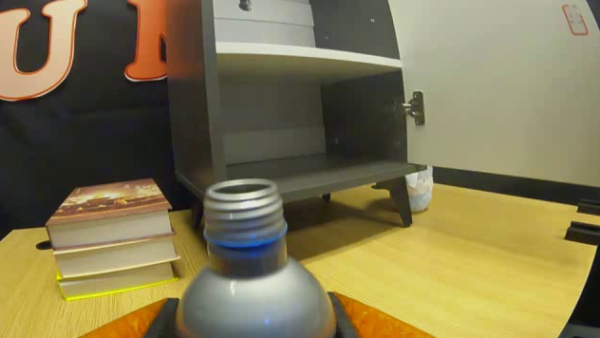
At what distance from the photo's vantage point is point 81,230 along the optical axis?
0.321m

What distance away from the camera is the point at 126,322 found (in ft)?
0.337

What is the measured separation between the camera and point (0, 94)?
0.454 meters

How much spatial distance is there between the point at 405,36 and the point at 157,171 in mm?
631

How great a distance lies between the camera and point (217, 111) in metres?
0.295

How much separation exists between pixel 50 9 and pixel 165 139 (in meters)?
0.526

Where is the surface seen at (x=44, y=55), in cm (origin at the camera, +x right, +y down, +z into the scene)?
(-60.4, -31.9, 49.9)

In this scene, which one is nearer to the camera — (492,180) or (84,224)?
(84,224)

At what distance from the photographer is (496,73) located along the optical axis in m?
0.321

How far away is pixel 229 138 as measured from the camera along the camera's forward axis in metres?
0.582

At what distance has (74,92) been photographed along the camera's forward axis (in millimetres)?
558

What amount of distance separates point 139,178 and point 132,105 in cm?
20.0

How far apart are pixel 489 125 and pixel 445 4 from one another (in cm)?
20.7

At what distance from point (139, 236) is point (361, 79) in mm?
474

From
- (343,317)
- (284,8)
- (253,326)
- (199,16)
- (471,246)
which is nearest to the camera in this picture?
(253,326)

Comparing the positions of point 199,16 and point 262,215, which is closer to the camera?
point 262,215

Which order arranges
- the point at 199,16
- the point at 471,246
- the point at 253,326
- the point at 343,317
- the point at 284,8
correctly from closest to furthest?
the point at 253,326 < the point at 343,317 < the point at 199,16 < the point at 471,246 < the point at 284,8

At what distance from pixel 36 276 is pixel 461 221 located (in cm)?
73.9

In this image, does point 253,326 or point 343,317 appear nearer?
point 253,326

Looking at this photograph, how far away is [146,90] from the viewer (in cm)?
64.5

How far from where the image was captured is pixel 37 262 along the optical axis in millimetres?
366

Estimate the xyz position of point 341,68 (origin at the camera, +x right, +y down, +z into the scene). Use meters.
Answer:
(0.067, -0.173, 0.448)

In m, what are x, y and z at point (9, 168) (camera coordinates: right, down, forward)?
(-0.700, 0.001, 0.496)
